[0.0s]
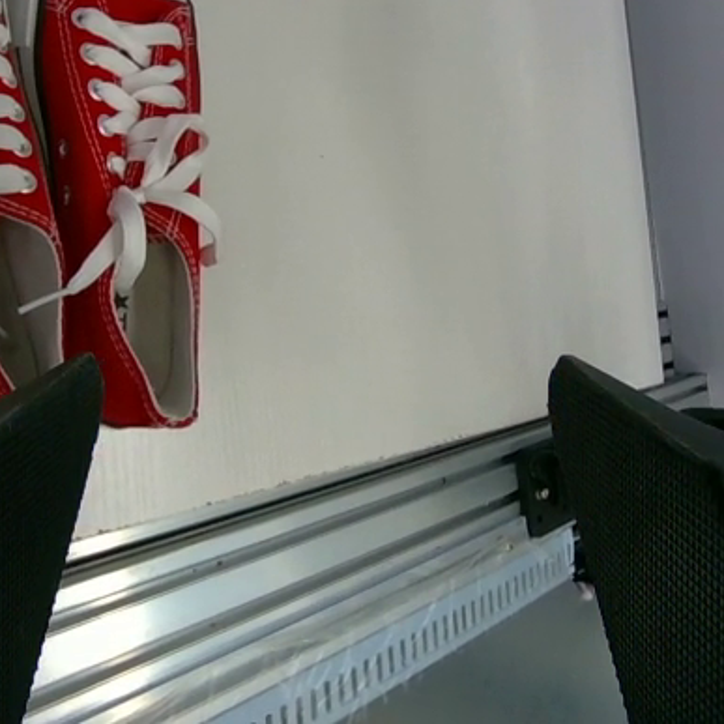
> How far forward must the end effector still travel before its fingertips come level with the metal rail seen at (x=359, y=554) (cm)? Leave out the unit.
7.9
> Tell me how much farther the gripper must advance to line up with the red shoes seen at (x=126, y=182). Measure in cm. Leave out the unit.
15.1
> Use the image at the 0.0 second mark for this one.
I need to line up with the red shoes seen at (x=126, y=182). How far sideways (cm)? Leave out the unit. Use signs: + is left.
8.7
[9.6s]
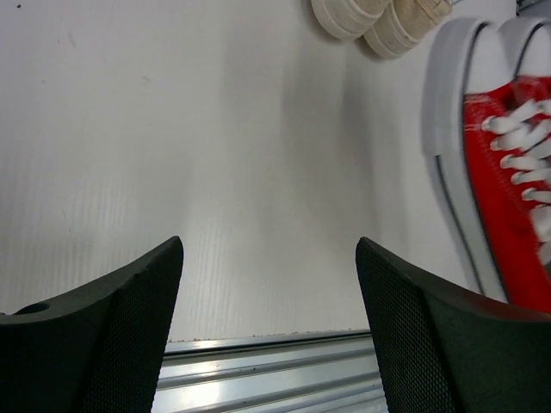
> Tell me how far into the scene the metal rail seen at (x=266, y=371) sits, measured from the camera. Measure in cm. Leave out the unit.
33.2
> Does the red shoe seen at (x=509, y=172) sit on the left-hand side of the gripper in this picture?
nope
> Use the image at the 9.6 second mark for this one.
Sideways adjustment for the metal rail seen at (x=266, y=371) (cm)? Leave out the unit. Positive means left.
0.6
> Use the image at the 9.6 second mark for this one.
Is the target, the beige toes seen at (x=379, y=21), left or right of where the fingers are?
right
